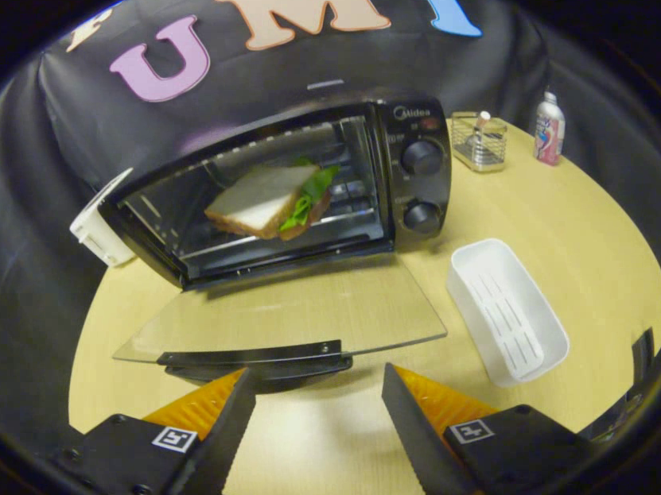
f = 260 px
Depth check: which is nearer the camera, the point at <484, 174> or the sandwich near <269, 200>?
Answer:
The sandwich near <269, 200>
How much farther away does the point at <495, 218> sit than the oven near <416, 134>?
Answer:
14.4cm
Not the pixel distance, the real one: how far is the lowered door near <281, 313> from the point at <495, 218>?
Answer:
32.8cm
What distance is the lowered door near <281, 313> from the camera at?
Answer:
27.4cm
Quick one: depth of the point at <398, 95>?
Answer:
16.5cm
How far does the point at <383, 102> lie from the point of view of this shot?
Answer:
16.0cm
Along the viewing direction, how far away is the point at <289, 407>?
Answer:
19.4cm
